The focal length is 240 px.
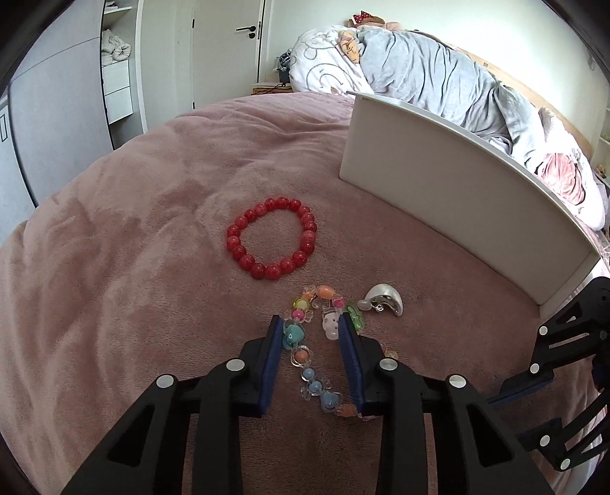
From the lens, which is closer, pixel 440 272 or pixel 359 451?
pixel 359 451

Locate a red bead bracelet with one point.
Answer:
[273,238]

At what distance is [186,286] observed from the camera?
12.1 cm

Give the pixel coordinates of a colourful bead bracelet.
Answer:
(311, 375)

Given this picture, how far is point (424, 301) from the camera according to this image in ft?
0.48

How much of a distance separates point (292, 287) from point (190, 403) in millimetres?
92

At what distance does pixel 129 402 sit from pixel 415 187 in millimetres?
260

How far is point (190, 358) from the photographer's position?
3.81 inches

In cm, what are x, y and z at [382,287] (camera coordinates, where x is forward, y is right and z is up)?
(14.1, 4.7, -1.5)

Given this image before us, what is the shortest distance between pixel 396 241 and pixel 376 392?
136 mm

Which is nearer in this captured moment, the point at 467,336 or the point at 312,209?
the point at 467,336

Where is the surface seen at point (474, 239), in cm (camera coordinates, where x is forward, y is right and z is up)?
(18.2, 16.0, 2.2)

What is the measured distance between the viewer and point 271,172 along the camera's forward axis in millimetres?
216

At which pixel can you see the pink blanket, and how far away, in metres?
(134,267), 0.127 metres

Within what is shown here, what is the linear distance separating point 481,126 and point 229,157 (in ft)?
3.07

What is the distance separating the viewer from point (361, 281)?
0.491ft

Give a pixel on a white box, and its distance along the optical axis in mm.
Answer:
(458, 190), 166 mm

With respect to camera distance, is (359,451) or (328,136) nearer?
(359,451)

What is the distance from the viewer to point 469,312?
0.14 metres

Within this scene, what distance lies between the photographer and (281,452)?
0.08 metres

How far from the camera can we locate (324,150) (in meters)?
0.27
